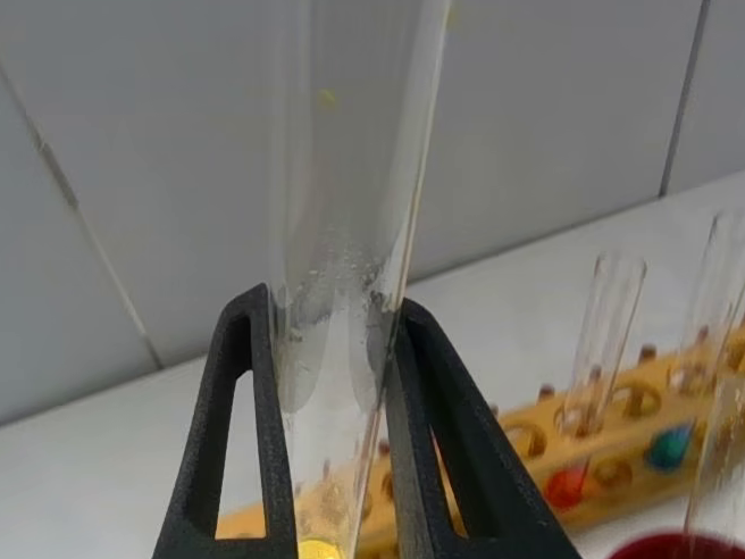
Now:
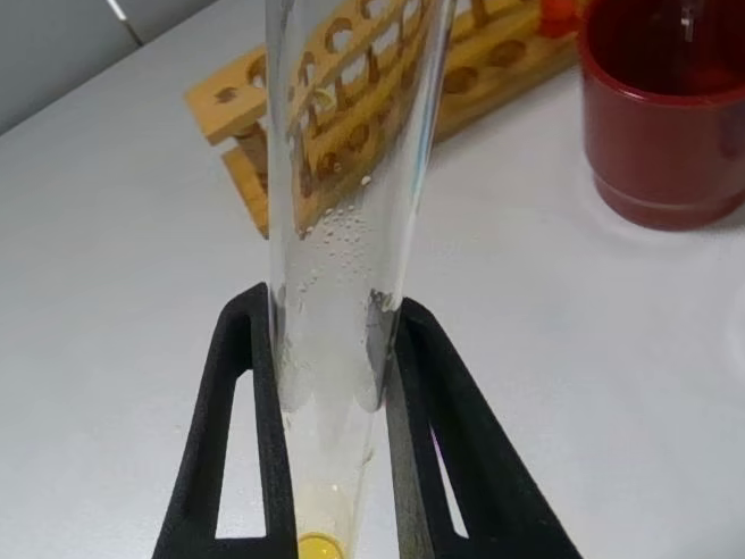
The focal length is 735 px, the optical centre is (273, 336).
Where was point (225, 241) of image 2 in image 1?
out of view
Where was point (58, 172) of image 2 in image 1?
[54, 489]
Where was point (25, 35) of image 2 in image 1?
[51, 349]
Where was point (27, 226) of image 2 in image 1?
[12, 545]
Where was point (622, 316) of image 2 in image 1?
out of view
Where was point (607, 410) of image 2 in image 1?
out of view
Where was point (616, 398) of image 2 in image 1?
out of view
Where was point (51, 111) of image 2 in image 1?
[59, 414]
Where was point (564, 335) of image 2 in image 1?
out of view
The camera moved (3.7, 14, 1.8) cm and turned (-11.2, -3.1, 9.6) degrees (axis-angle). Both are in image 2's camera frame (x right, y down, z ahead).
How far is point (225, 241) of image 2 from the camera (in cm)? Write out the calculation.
Same point in image 1: out of view, so can't triangulate
Estimated depth ≈ 42.1 cm
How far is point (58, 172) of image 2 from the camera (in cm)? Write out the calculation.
Same point in image 1: (54, 489)
Lens distortion: small
Without the rotation = (54, 489) rotated by (11.2, 3.1, -9.6) degrees = (117, 372)
Disparity in y = 372 - 172 = 200 px
Pixels from centre = 372 - 336 = 36 px
Depth = (focal length * move down - pixels from centre * move ahead) / disparity = (735 * 14 - 36 * 1.8) / 200 = (10290 - 64.8) / 200 = 10225.2 / 200 = 51.1 cm
